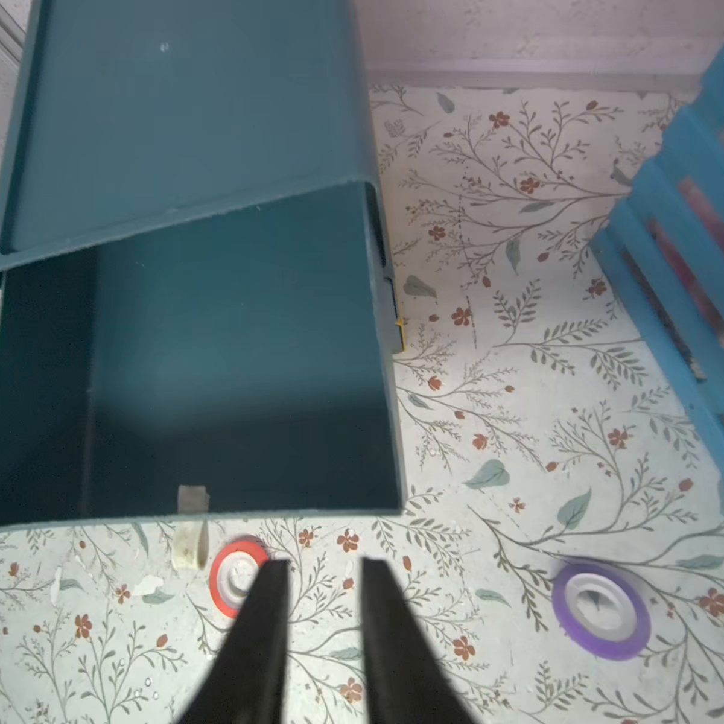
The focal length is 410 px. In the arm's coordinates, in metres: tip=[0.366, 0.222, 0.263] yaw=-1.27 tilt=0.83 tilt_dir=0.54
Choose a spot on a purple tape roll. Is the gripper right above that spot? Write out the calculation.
Purple tape roll: pixel (615, 639)
Going straight down, the gripper lands at: (402, 529)
Gap right in the image ≈ 0.138 m
Gap up in the image ≈ -0.062 m
Image right, in the arm's axes = (cos(yaw), sin(yaw)) = (cos(-1.27), sin(-1.27)) = (0.296, -0.955)
Image up, in the arm's axes = (-sin(yaw), cos(yaw)) = (0.955, 0.296)
Move = gap right × image right + gap up × image up = 0.138 × (0.296, -0.955) + (-0.062) × (0.955, 0.296) = (-0.018, -0.150) m
Target = tip + move = (0.366, 0.222) + (-0.018, -0.150) = (0.348, 0.072) m
Length of the move = √((-0.018)² + (-0.150)²) = 0.151 m
Lined up (within 0.02 m)? 0.151 ≥ 0.02, so no
